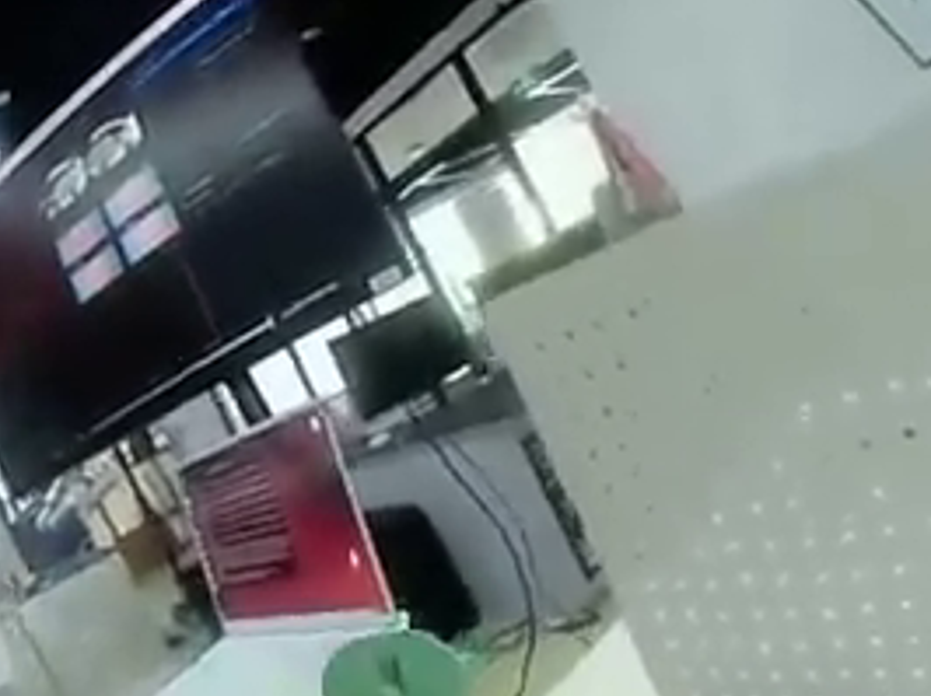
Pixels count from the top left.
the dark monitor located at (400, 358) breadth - 1.1 feet
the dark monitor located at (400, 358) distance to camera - 9.9 feet
